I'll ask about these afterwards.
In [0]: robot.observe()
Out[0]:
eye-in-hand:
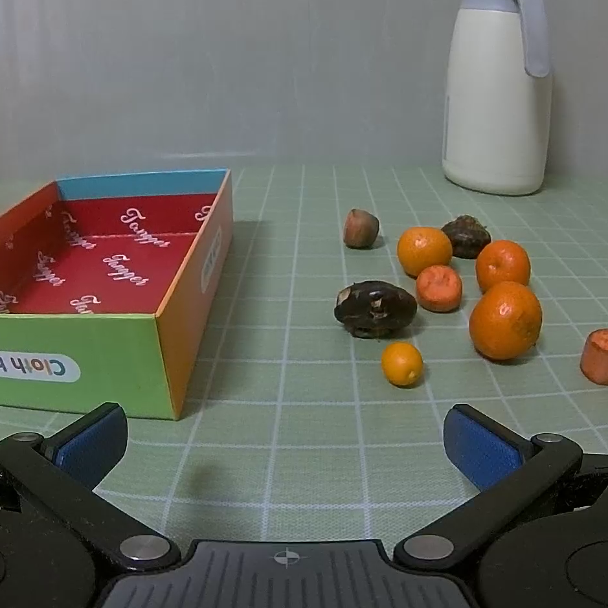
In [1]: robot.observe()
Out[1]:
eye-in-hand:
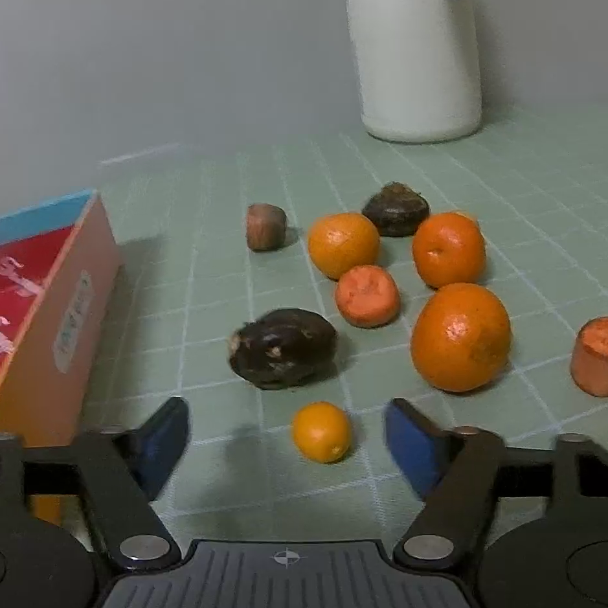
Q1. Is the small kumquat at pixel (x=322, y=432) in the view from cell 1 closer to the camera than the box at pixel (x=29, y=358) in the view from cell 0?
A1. yes

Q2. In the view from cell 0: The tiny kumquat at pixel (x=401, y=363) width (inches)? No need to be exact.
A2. 1

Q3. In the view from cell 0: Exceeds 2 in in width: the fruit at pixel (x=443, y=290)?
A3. no

